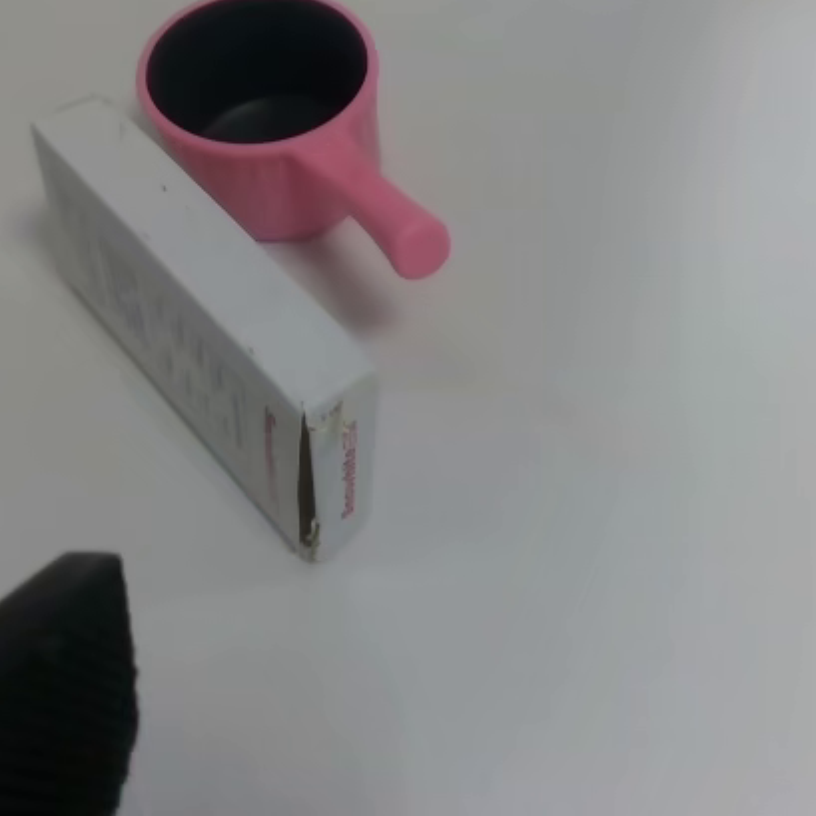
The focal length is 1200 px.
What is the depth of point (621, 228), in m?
0.470
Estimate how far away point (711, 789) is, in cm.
34.3
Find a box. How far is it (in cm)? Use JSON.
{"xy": [270, 382], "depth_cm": 32.7}
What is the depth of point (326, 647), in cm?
36.8
